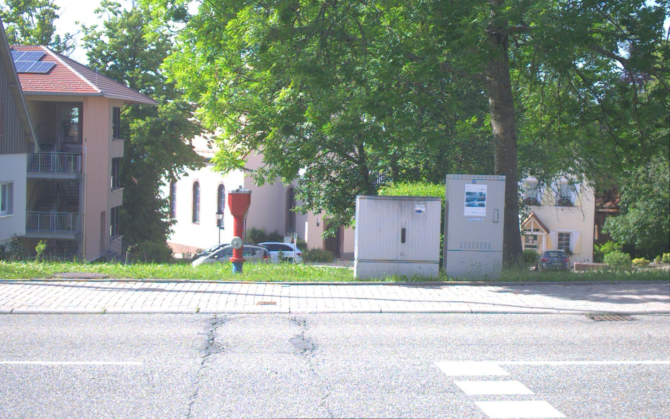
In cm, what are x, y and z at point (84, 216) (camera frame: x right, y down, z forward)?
(-1422, 64, 6863)

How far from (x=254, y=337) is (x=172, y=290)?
349 centimetres

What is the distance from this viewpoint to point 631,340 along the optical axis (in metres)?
11.4

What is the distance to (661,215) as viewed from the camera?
165ft

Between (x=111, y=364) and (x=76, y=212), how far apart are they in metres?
57.7

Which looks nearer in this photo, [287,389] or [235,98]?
[287,389]

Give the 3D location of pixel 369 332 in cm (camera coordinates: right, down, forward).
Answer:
(36, 125, 1178)

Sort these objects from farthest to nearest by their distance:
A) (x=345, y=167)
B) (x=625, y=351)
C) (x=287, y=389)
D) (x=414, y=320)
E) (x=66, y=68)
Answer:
(x=66, y=68) → (x=345, y=167) → (x=414, y=320) → (x=625, y=351) → (x=287, y=389)

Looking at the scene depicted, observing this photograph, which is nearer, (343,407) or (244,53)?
(343,407)

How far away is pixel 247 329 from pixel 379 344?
5.18ft

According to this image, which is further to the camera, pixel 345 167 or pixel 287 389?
pixel 345 167

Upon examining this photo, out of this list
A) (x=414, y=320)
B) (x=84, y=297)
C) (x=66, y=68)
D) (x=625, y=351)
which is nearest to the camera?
(x=625, y=351)

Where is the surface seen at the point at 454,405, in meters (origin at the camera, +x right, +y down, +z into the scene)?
(0.84, 1.38, 8.28)

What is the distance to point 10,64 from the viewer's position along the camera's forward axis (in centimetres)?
4512

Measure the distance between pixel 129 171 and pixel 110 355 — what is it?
63.4m

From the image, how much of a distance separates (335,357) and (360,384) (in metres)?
1.30

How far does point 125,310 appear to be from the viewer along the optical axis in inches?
521

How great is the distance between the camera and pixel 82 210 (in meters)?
68.8

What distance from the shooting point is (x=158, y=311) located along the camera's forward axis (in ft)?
43.2

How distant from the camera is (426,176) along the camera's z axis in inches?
1105

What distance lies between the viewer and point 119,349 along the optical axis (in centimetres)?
1061

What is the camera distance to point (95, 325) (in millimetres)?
12131

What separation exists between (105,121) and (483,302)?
5244 centimetres
